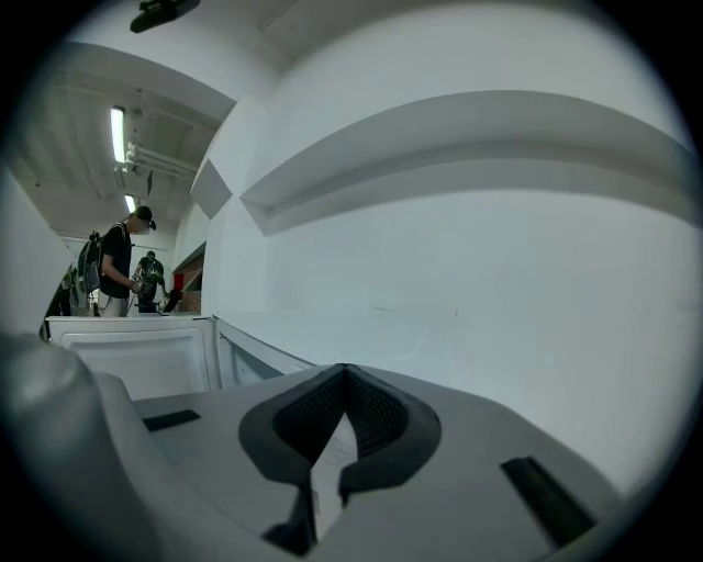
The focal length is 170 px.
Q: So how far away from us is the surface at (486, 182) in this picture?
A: It's 29.9cm away.
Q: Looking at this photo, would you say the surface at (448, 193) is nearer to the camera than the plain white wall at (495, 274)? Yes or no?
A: no
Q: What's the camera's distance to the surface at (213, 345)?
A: Looks like 29.0cm.
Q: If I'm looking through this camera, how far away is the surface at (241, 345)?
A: I'd estimate 23.0cm.
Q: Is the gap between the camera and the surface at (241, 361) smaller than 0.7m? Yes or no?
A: yes
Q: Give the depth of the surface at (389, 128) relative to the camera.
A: Maybe 32.0cm.
